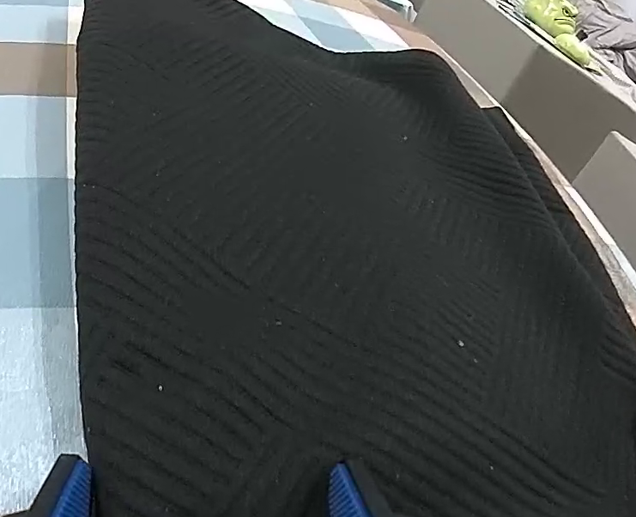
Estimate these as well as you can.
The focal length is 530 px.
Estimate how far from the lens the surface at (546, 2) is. 101.7 centimetres
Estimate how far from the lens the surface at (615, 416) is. 22.3 centimetres
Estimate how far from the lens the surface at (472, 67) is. 105.4 centimetres
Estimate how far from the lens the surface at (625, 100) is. 97.2 centimetres
